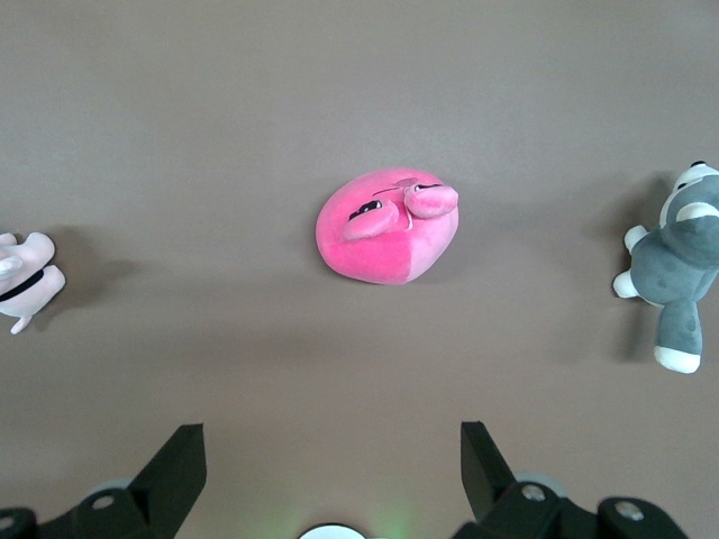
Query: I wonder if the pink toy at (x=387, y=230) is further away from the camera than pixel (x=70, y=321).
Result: No.
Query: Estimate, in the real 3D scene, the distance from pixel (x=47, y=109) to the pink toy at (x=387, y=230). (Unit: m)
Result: 0.522 m.
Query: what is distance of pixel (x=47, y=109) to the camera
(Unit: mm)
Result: 611 mm.
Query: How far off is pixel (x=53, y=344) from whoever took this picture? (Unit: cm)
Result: 66.4 cm.
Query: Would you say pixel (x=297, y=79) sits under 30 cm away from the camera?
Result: No.
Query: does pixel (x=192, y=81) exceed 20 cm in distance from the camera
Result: Yes.
